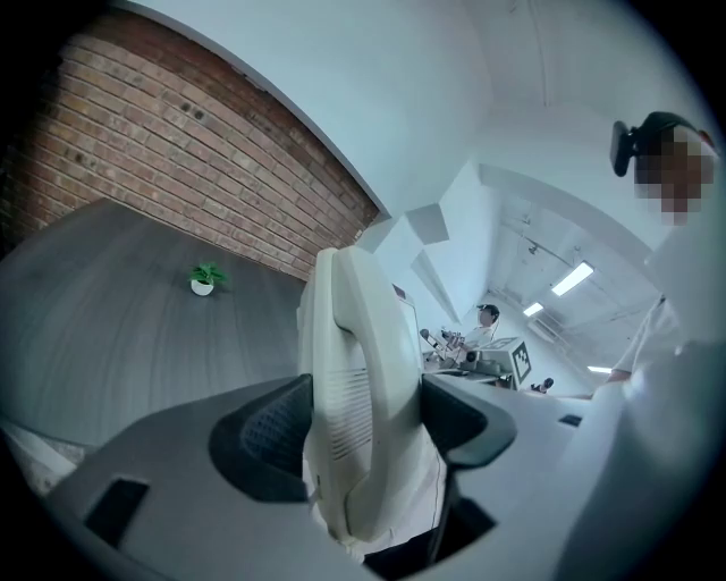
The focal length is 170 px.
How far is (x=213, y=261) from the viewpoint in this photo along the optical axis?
54.1cm

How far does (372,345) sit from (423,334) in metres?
3.38

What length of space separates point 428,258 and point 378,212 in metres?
0.67

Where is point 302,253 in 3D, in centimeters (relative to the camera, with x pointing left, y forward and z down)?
(35.1, 95.6, -21.6)

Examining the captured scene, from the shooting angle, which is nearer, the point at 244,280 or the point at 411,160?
the point at 244,280

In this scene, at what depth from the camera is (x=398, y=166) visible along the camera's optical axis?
823 mm

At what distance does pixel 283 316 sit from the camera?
23.51 inches

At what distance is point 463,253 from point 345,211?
5.499ft

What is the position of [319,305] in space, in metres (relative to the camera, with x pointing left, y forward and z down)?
(0.025, 0.096, 0.009)

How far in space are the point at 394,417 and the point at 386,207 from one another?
3.434 feet

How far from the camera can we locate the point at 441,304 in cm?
302.3

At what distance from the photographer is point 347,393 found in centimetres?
8.8

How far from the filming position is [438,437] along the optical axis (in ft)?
0.21

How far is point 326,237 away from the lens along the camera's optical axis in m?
0.99

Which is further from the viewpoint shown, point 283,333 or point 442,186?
point 442,186

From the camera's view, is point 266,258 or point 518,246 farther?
point 518,246

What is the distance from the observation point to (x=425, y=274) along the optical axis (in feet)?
6.46

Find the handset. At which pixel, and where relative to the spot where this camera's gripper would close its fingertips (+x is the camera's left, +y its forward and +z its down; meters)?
[391, 386], offset (-0.006, -0.037, -0.009)
